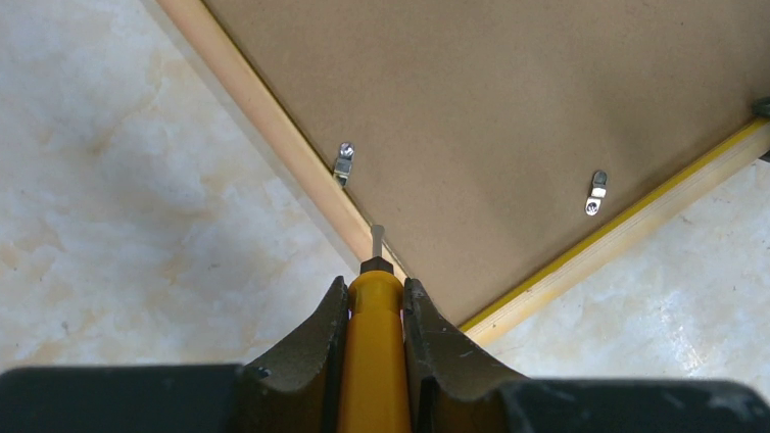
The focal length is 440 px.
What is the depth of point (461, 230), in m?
0.239
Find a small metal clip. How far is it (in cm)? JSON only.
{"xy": [599, 179], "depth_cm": 23.7}
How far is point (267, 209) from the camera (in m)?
0.234
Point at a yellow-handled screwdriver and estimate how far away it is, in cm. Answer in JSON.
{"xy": [374, 426], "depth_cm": 8.5}
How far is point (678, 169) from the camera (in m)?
0.240
